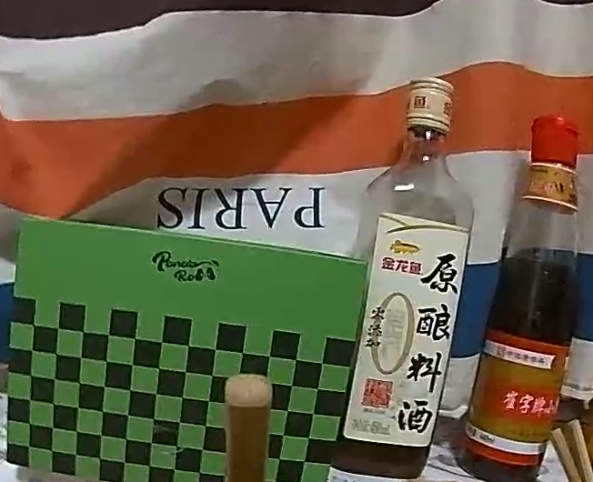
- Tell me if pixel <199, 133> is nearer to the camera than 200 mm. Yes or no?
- no
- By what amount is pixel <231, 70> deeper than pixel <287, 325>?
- Roughly 72 mm.
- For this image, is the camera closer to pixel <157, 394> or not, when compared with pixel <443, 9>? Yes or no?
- yes
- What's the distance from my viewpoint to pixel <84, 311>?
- Around 257 mm.
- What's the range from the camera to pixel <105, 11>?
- 339 mm, roughly.
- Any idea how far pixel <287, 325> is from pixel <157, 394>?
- Around 73 mm, point to point.
